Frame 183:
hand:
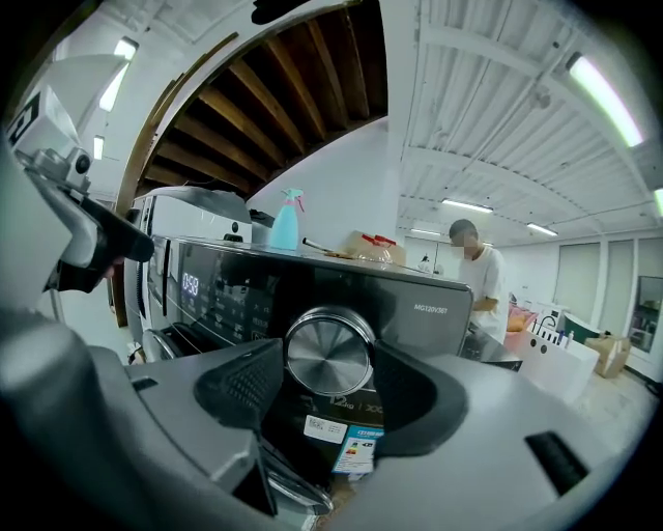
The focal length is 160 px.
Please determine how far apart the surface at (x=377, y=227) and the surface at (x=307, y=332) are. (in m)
Straight line: 1.72 m.
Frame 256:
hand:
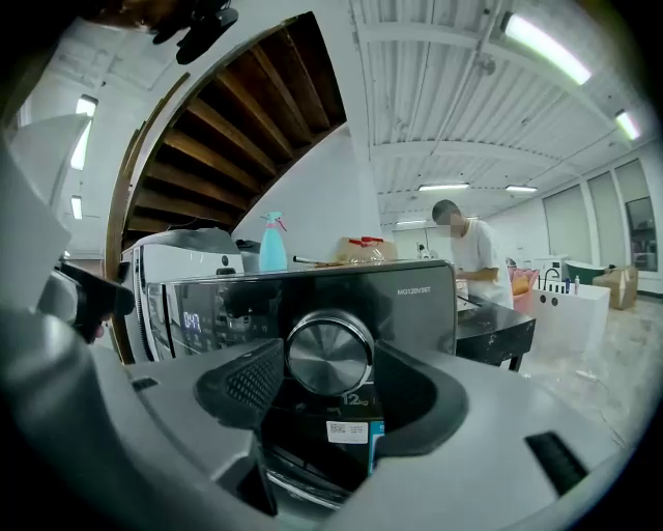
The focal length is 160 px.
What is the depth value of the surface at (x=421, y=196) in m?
It's roughly 4.09 m from the lens.
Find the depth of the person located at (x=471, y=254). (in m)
0.80 m.
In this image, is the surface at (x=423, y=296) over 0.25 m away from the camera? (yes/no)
No
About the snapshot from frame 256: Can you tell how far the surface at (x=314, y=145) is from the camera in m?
About 1.61 m.
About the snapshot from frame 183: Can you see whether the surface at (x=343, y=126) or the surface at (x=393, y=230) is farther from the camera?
The surface at (x=393, y=230), I'd say.
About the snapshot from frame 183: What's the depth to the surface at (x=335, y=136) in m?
About 1.52 m.
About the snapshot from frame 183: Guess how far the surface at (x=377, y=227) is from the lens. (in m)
The depth is 1.67 m.
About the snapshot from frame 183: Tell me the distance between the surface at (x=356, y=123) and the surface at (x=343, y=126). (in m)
They're about 0.18 m apart.
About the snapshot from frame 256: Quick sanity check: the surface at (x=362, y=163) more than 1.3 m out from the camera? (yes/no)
Yes
